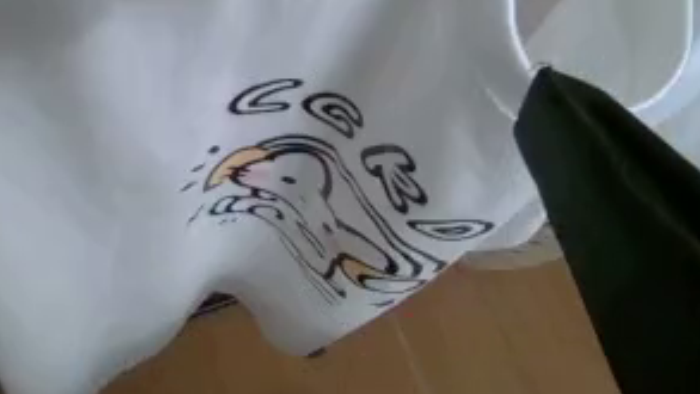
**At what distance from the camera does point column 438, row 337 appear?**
~127.7 cm

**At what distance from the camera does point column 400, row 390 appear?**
~123.4 cm

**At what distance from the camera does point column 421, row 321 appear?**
~128.1 cm

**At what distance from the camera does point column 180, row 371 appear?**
~117.5 cm

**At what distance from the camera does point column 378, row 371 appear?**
~123.8 cm

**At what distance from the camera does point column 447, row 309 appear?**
~129.6 cm

